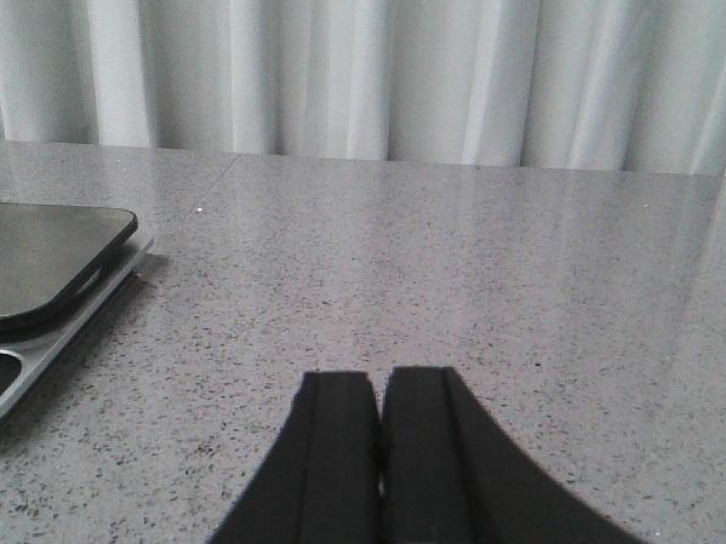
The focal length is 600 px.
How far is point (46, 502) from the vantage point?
21.9cm

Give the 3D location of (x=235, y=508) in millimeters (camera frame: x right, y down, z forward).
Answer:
(-15, 28, 72)

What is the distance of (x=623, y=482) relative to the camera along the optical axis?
24.1 cm

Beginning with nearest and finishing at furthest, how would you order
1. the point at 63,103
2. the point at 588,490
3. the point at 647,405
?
the point at 588,490 → the point at 647,405 → the point at 63,103

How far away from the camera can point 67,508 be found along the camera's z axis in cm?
21.7

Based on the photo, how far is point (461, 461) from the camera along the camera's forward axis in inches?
3.28

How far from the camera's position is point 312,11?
649 mm

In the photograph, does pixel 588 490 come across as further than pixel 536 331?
No

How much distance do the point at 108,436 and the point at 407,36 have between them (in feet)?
1.832

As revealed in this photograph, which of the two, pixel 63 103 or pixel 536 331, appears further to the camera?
pixel 63 103

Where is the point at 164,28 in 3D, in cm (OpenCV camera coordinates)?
(-21.7, -26.6, 65.0)

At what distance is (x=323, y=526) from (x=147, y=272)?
1.151ft

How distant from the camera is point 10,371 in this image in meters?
0.251

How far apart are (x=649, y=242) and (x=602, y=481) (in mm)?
298

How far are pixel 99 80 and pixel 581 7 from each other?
0.538 metres

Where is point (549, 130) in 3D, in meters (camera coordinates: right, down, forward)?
(0.223, -0.169, 0.709)

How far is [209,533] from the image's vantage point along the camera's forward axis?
209mm

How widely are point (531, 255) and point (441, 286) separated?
9.7cm

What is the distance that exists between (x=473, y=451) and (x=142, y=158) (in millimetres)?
628

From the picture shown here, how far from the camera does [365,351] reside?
0.318 metres

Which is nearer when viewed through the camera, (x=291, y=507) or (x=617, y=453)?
(x=291, y=507)

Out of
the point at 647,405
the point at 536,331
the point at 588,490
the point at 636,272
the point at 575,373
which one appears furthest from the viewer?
the point at 636,272

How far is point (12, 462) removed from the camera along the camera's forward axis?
0.235 metres
